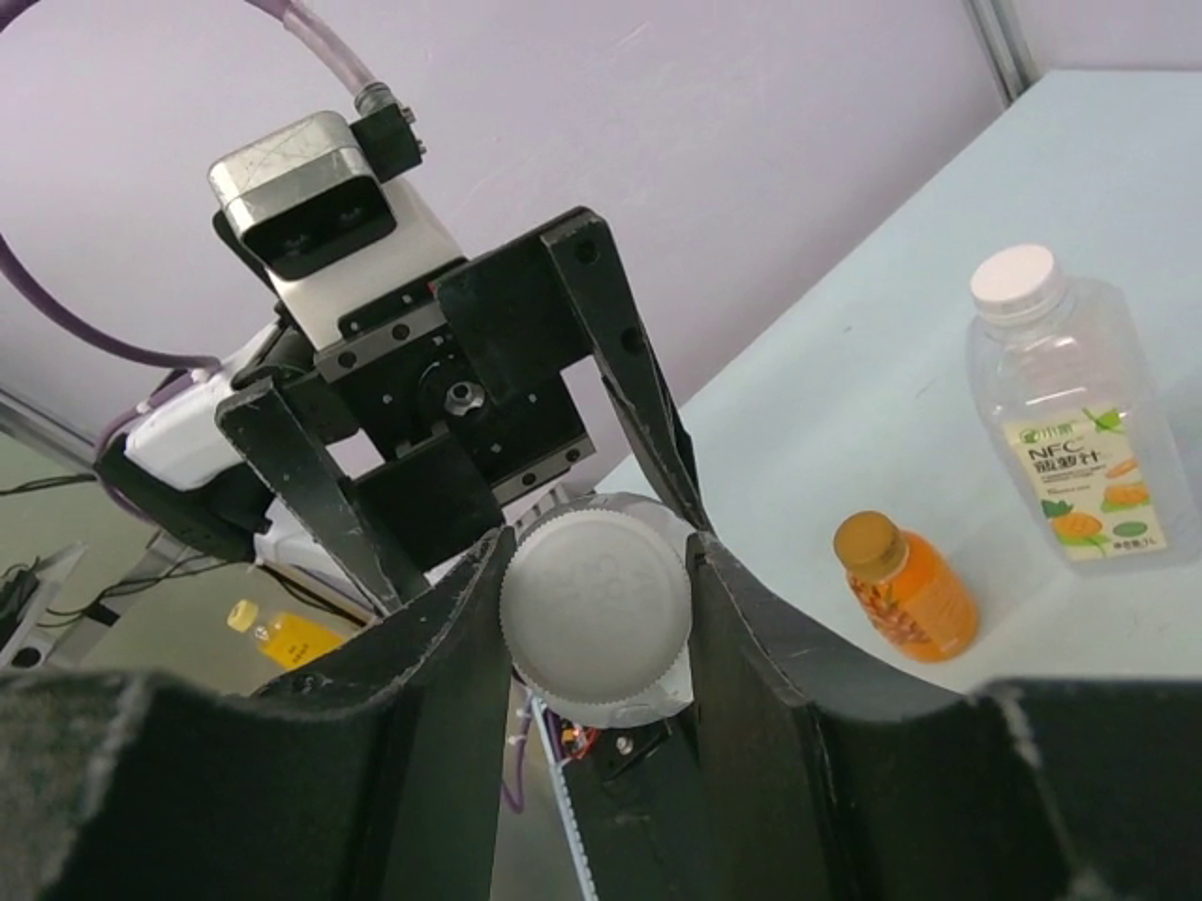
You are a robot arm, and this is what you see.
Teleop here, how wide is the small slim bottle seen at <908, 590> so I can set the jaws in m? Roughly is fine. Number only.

0.06

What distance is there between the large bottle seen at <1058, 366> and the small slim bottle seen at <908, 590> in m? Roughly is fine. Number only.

0.16

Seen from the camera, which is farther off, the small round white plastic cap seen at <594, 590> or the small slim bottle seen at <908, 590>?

small slim bottle

